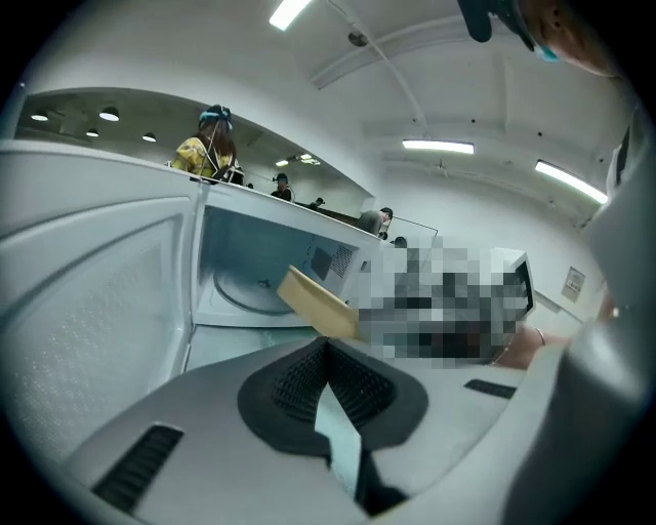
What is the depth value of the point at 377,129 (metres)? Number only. 2.79
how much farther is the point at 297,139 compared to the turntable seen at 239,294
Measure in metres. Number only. 2.03
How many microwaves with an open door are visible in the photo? One microwave.
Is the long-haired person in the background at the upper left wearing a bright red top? The long-haired person's top is not red; it is yellow with a darker pattern.
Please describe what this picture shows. A wide-angle view from a gripper shows an open white microwave with a round turntable inside, a tan flat object in front of it, a pixelated area to the right, and several people in the background of a white room with ceiling lights.
